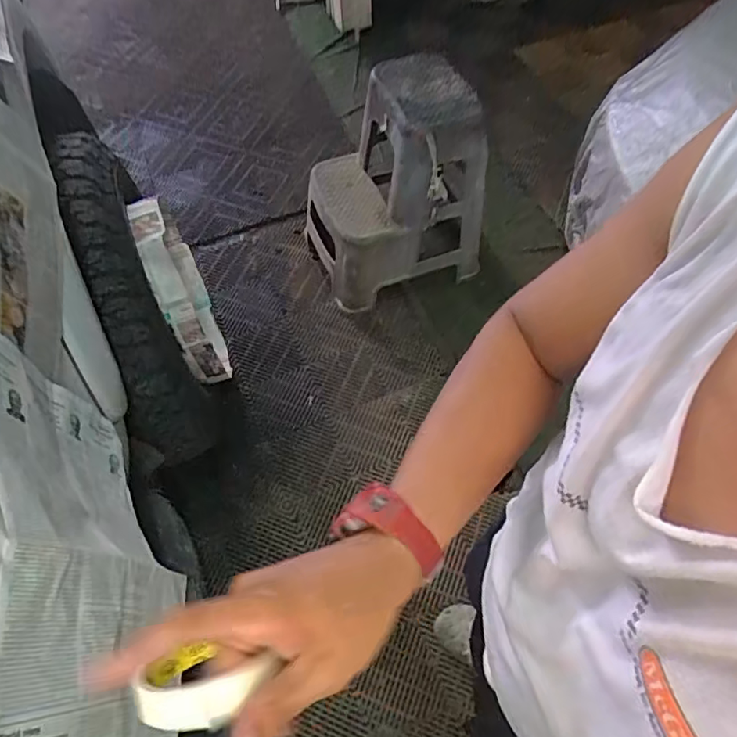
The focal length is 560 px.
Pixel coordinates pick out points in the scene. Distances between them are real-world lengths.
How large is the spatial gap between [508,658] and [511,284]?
178.1 cm

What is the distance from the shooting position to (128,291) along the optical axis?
1.107 meters

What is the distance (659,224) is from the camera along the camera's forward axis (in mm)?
360

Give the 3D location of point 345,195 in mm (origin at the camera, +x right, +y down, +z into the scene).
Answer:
(-68, -507, 1632)

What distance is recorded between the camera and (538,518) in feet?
1.446

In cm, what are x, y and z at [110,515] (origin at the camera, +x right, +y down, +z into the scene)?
(-32.1, 18.3, 69.1)

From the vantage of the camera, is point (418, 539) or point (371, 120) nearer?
point (418, 539)

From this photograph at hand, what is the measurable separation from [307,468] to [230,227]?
1037 millimetres

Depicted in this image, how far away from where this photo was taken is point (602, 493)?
301mm

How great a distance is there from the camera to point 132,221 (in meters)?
1.217

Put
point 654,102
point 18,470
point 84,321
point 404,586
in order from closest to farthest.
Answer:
point 404,586
point 18,470
point 84,321
point 654,102

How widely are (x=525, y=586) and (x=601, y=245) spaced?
0.258m

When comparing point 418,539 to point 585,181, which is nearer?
point 418,539

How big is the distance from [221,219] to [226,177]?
230 millimetres

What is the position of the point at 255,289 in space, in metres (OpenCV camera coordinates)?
(-0.403, -0.283, 1.980)

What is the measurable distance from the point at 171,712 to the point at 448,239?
65.42 inches

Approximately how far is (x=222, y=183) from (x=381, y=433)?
50.43 inches

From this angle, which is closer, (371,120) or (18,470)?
(18,470)

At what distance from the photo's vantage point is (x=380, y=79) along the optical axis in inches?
61.82

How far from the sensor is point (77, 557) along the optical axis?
503 millimetres

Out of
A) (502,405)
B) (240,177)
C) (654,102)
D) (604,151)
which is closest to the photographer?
(502,405)

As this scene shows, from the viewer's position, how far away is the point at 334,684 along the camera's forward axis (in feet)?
1.009

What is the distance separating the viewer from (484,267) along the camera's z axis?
1.978 metres
